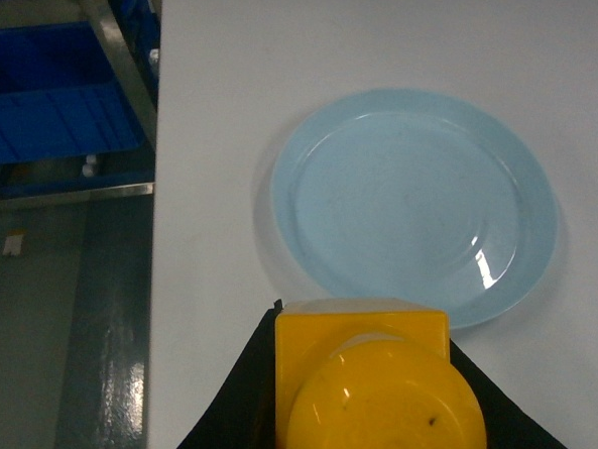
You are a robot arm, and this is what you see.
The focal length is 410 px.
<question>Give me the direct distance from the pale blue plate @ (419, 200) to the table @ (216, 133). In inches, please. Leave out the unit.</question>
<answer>6.2</answer>
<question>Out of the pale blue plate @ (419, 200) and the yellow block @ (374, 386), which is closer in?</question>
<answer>yellow block</answer>
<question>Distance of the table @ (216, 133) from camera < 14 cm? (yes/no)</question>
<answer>No</answer>
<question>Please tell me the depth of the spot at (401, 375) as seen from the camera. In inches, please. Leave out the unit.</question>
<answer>2.4</answer>
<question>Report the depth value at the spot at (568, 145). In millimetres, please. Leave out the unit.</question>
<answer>305</answer>
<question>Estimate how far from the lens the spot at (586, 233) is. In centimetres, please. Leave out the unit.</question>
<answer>26.5</answer>
